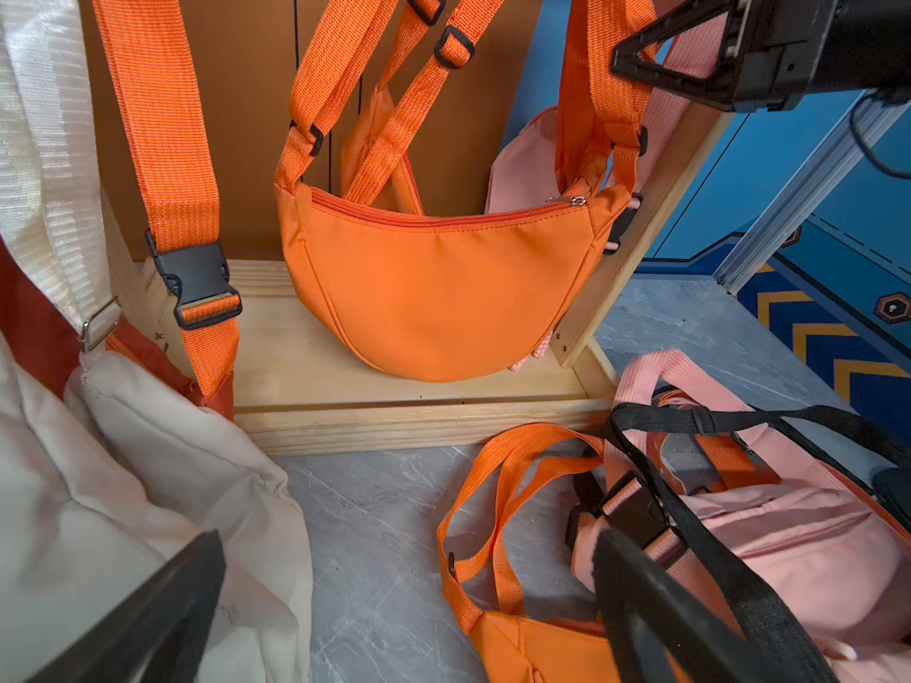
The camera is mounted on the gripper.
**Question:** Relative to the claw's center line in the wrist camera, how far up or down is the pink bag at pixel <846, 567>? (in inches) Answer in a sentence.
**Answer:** In the eye-in-hand camera, the up/down gap between the gripper's aim and the pink bag at pixel <846, 567> is 7.4 inches down.

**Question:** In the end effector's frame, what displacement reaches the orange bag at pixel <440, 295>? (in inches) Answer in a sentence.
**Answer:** The hand-frame displacement from the fingertips to the orange bag at pixel <440, 295> is 1.1 inches to the right, 1.7 inches down and 10.9 inches forward.

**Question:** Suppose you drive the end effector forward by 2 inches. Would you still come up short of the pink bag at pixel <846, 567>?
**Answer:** Yes

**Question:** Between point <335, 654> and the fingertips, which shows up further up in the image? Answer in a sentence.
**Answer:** The fingertips are further up in the image.

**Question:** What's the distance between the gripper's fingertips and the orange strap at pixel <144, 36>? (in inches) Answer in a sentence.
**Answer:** The gap between the jaw tips and the orange strap at pixel <144, 36> is about 10.6 inches.

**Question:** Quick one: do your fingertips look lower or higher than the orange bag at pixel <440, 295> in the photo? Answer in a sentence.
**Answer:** In the photo, the fingertips appear lower than the orange bag at pixel <440, 295>.

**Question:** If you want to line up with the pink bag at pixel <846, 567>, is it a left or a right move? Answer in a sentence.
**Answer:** To line up with the pink bag at pixel <846, 567>, the gripper must shift right.

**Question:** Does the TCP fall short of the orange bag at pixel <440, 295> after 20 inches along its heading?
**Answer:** No

